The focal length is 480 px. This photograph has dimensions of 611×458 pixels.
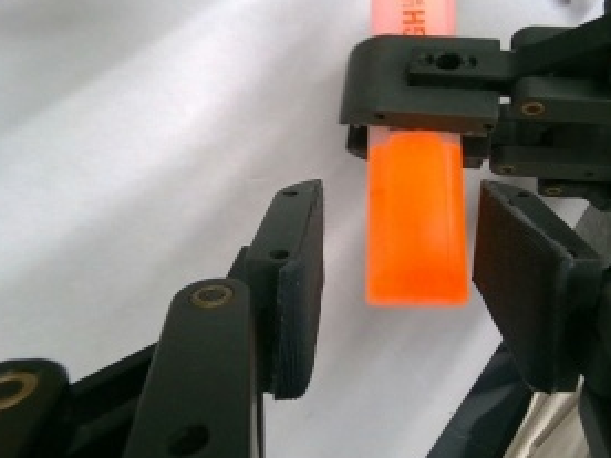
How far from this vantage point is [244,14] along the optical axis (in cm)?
18.0

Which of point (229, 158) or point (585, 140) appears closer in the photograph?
point (585, 140)

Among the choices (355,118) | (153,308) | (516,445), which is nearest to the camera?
(355,118)

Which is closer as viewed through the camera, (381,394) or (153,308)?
(153,308)

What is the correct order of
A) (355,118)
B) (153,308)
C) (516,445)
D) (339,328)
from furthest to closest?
(516,445) → (339,328) → (153,308) → (355,118)

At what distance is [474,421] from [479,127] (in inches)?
5.53

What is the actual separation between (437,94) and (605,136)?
0.185 ft

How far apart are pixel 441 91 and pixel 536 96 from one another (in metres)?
0.020

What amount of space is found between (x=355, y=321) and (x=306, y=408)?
3.4cm

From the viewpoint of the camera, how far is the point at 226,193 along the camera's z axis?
16.8cm

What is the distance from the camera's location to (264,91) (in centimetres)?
17.8

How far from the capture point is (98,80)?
159 millimetres

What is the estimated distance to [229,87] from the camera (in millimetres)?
173

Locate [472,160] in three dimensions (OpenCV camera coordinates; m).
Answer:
(0.046, -0.019, 0.129)

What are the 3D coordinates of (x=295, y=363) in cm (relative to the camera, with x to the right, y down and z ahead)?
(-0.1, 2.1, 7.8)

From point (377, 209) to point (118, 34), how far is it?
11.3 centimetres

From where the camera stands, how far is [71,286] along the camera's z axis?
148 mm

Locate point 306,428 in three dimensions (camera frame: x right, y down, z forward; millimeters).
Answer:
(1, 67, 165)

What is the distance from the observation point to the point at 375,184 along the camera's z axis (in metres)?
0.107

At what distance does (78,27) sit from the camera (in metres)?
0.159

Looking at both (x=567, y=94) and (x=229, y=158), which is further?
(x=229, y=158)

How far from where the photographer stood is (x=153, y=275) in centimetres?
15.6

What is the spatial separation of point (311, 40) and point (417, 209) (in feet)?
0.373
